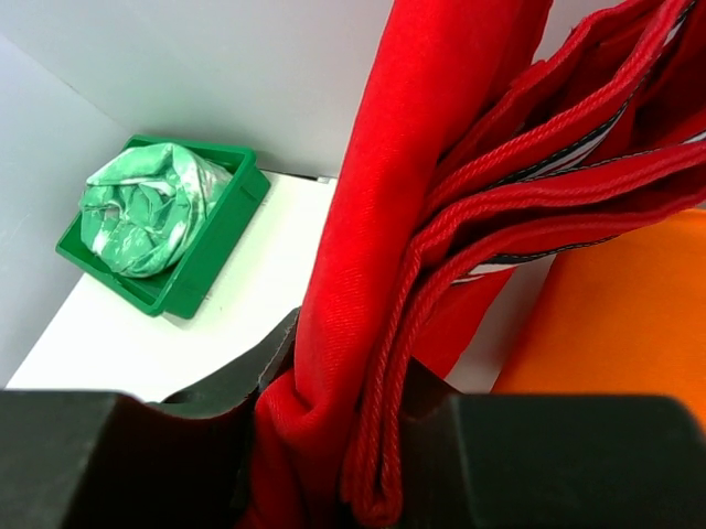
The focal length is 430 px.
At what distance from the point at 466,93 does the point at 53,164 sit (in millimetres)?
863

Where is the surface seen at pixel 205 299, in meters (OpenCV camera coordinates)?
(-0.196, 0.037, 0.572)

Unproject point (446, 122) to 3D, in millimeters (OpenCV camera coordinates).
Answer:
(16, -26, 75)

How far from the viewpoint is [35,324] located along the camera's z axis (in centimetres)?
78.6

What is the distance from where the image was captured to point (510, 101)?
88 mm

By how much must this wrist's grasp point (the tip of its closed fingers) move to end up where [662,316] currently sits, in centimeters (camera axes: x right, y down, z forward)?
(19.3, 1.1, 10.8)

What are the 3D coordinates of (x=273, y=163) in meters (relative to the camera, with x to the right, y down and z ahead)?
(-0.115, -0.154, 0.620)

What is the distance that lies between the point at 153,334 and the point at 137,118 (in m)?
0.37

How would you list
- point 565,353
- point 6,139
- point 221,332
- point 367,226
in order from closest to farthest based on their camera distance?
point 367,226 < point 565,353 < point 221,332 < point 6,139

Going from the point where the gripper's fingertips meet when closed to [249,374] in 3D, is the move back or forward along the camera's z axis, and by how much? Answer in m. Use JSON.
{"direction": "back", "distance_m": 0.062}

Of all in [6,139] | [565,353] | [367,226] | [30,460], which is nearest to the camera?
[30,460]

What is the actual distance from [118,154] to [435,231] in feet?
2.91

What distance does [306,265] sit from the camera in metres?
0.51

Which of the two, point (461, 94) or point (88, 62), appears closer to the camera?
point (461, 94)

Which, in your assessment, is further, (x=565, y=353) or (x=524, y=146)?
(x=565, y=353)

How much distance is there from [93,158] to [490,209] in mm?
877

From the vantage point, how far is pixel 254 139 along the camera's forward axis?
1.865ft

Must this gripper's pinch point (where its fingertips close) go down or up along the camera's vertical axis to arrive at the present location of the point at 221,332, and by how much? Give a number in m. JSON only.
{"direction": "down", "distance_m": 0.059}

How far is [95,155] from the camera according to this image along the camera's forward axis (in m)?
0.78

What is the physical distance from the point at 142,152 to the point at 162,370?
35.4 centimetres

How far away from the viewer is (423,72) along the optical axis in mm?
71

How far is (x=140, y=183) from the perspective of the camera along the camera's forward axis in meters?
0.69

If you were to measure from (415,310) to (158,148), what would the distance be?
2.247 ft

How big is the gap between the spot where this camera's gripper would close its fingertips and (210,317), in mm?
442

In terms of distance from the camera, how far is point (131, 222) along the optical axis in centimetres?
68.2

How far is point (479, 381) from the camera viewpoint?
34.8cm

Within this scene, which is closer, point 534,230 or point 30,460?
point 30,460
